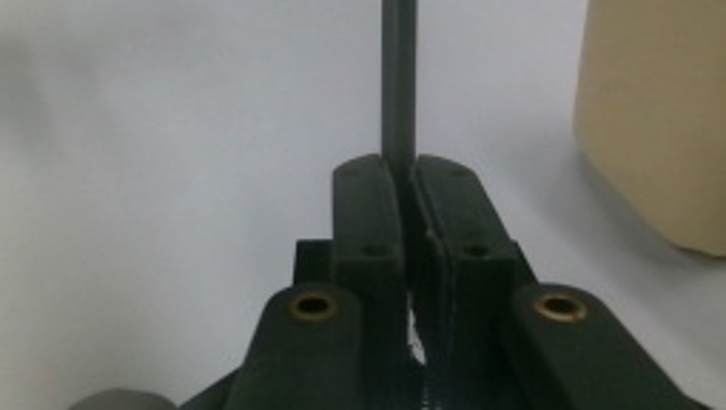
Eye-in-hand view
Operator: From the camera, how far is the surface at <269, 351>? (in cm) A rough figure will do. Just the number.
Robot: 6
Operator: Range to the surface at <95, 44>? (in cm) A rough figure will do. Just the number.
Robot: 37
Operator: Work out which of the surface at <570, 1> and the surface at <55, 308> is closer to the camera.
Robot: surface at <55, 308>
